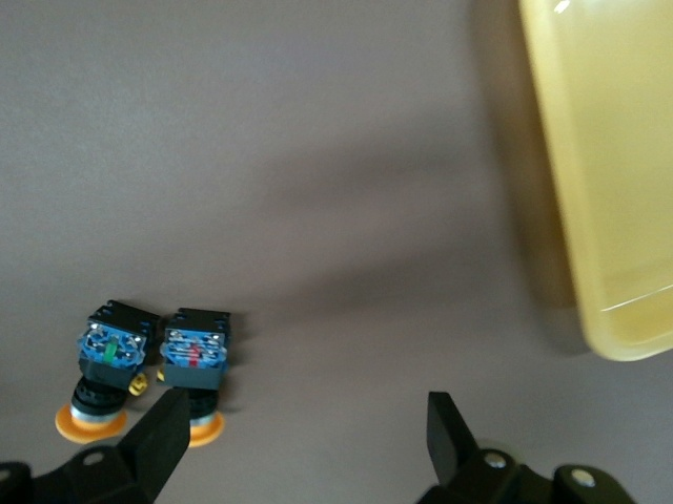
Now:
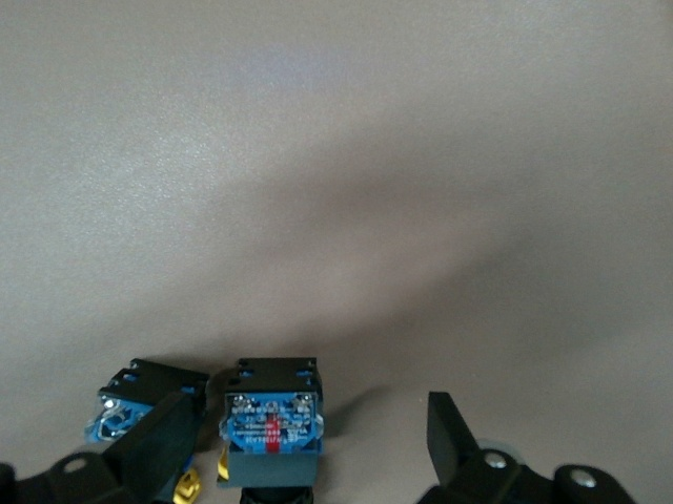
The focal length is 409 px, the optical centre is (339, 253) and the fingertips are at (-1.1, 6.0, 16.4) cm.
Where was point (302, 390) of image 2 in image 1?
[215, 331]
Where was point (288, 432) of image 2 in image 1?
[203, 355]
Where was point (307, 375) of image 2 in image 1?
[220, 323]
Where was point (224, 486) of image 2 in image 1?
[161, 384]
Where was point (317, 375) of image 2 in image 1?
[227, 323]
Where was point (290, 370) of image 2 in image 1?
[210, 318]
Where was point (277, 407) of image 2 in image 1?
[197, 340]
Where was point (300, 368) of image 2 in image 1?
[217, 318]
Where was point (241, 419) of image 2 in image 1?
[174, 344]
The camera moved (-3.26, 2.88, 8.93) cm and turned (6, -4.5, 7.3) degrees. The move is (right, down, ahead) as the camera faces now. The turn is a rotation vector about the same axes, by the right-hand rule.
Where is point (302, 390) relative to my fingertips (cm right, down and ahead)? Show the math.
Same point in image 1: (215, 331)
Lens distortion: small
With the camera's turn undone = (215, 331) rotated by (-6, 4.5, -7.3) degrees = (260, 388)
Shift in x = 260 - 302 = -42 px
Pixels from centre = 260 - 339 = -79 px
Depth = (focal length * move right - pixels from centre * move ahead) / shift = (409 * (-3.26) - (-79) * 8.93) / (-42) = (-1333.34 - (-705.47)) / (-42) = -627.87 / (-42) = 14.9 cm
Right of the camera = (x - centre x) * depth / focal length = (302 - 339) * 14.9 / 409 = -1.3 cm
Down from the camera = (y - centre y) * depth / focal length = (390 - 253) * 14.9 / 409 = 5.0 cm
Offset = (right, down, depth) - fingertips = (-1.3, 5.0, 14.9) - (-1.1, 6.0, 16.4) = (-0.2, -1.0, -1.5) cm
Between the fingers? maybe
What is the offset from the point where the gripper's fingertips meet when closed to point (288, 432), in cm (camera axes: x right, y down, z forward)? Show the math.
Same point in image 1: (203, 355)
Lens distortion: small
With the camera's turn undone = (203, 355) rotated by (-6, 4.5, -7.3) degrees = (251, 414)
Shift in x = 251 - 288 = -37 px
Pixels from centre = 251 - 339 = -88 px
Depth = (focal length * move right - pixels from centre * move ahead) / shift = (409 * (-3.26) - (-88) * 8.93) / (-37) = (-1333.34 - (-785.84)) / (-37) = -547.5 / (-37) = 14.8 cm
Right of the camera = (x - centre x) * depth / focal length = (288 - 339) * 14.8 / 409 = -1.8 cm
Down from the camera = (y - centre y) * depth / focal length = (432 - 253) * 14.8 / 409 = 6.5 cm
Offset = (right, down, depth) - fingertips = (-1.8, 6.5, 14.8) - (-1.1, 6.0, 16.4) = (-0.7, 0.5, -1.6) cm
Between the fingers? yes
